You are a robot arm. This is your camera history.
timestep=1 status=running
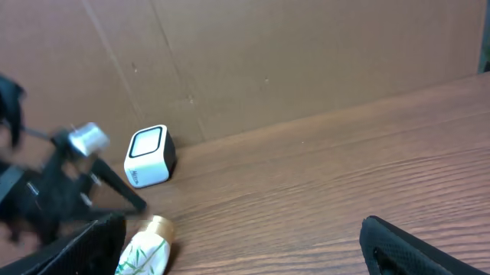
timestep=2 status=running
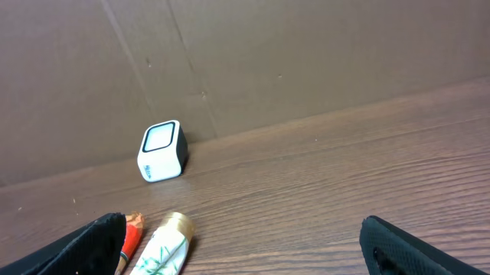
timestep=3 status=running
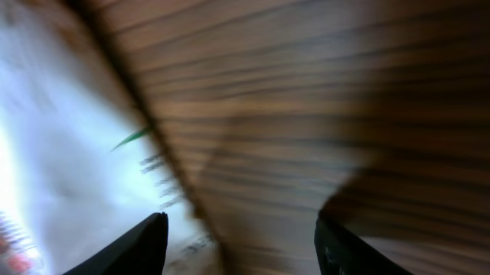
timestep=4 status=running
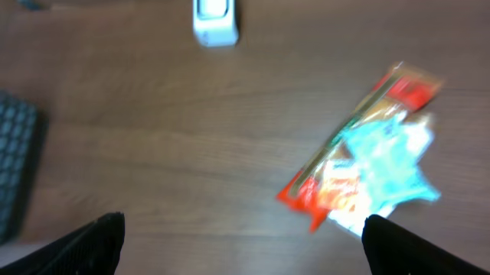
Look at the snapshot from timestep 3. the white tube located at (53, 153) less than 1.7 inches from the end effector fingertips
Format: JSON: {"answer": false}
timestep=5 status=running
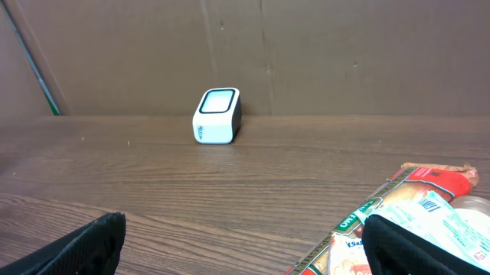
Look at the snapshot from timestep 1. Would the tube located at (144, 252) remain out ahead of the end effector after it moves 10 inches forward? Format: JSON {"answer": false}
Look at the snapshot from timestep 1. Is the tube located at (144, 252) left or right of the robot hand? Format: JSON {"answer": "left"}
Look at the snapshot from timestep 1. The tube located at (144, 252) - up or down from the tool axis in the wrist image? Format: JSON {"answer": "down"}
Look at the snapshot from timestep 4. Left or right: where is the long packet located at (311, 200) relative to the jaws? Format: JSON {"answer": "right"}
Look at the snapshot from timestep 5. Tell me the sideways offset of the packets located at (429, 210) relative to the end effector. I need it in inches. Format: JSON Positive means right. {"right_in": 6.8}
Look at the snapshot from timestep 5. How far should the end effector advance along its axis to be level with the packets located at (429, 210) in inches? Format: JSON {"answer_in": 4.3}
